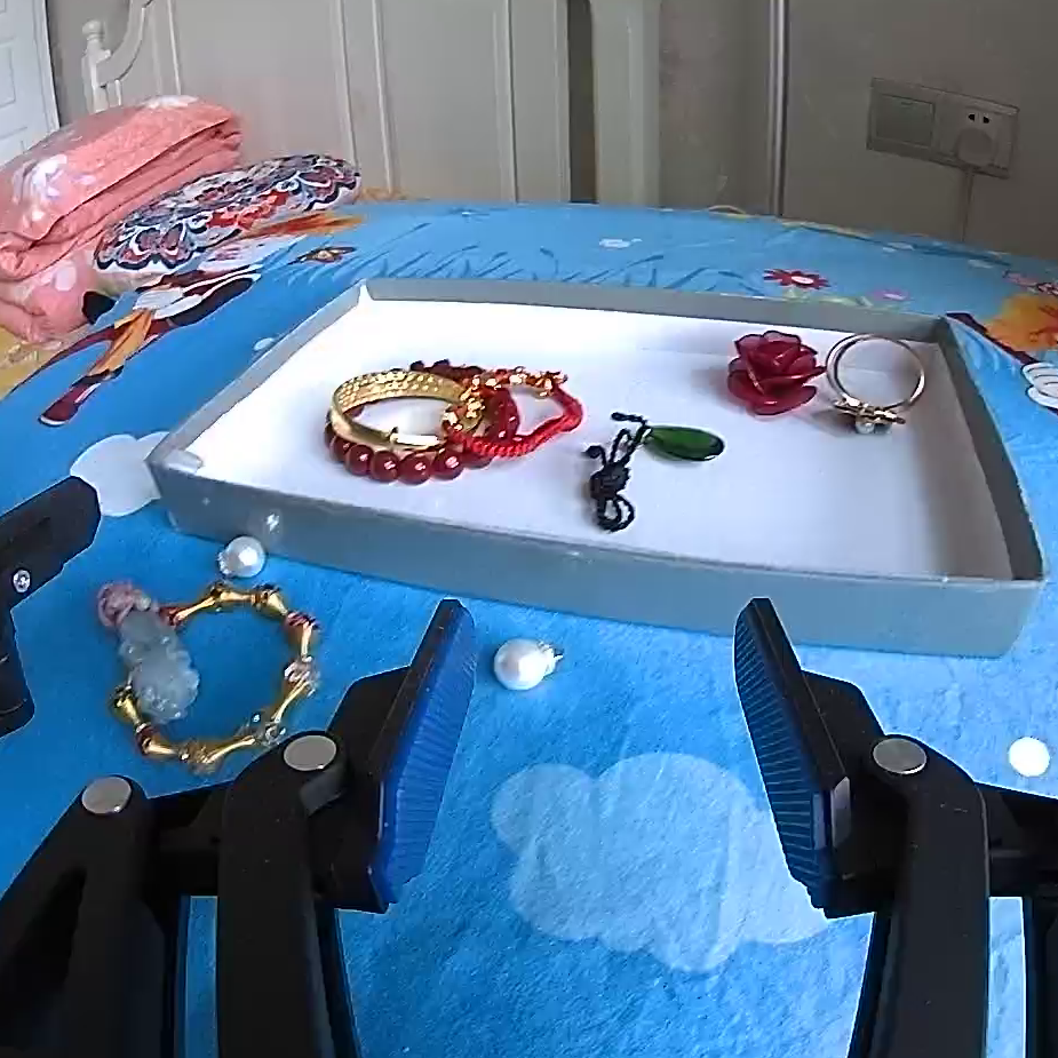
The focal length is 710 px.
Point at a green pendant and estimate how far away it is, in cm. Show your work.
Position in the image: (685, 443)
Endpoints: (645, 438), (723, 449)
Span in the image = √((723 - 645)² + (449 - 438)²) = 79 px
True span ≈ 3.0 cm
Distance = focal length × true span / span in the image = 710 × 3.0 / 79 = 27.0 cm
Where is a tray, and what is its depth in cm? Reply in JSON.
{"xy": [900, 541], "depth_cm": 22.3}
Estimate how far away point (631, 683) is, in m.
0.185
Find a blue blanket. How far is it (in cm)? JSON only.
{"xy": [602, 980], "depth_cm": 11.8}
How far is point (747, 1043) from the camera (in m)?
0.103
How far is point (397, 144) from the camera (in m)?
1.007
